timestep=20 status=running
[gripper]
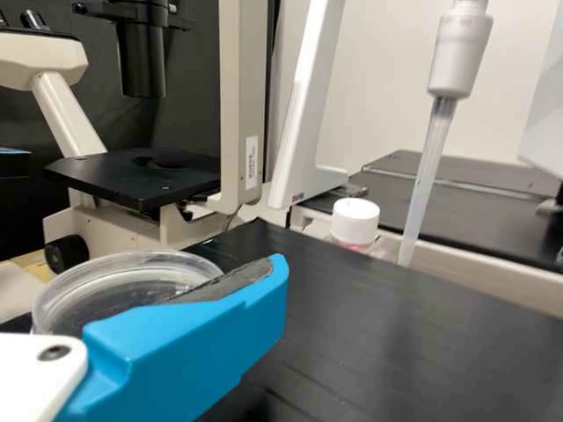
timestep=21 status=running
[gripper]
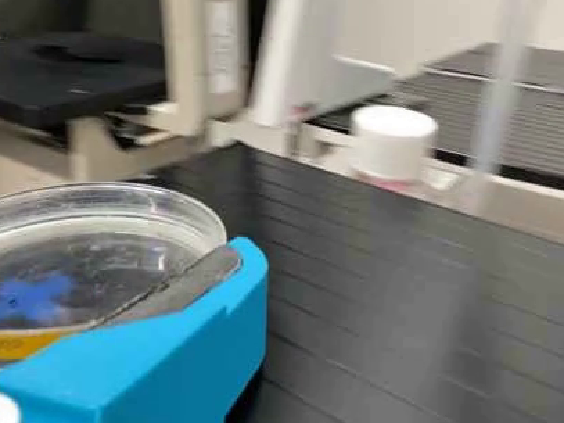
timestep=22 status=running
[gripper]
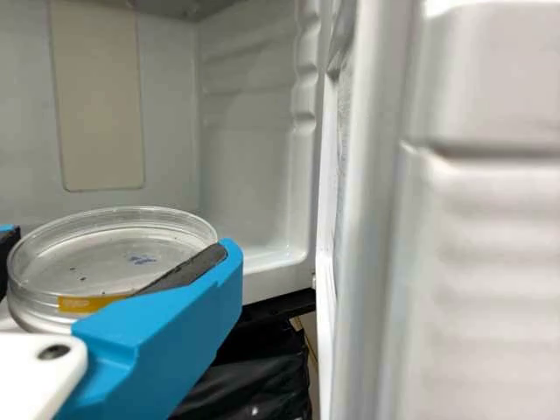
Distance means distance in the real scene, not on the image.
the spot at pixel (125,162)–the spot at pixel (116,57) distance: 122 mm
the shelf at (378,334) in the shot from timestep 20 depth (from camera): 220 mm
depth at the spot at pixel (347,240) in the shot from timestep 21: 255 mm
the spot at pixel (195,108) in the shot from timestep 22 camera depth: 536 mm
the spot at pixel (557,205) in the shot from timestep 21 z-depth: 325 mm
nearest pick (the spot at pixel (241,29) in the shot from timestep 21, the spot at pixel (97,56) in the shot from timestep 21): the spot at pixel (241,29) in the shot from timestep 21
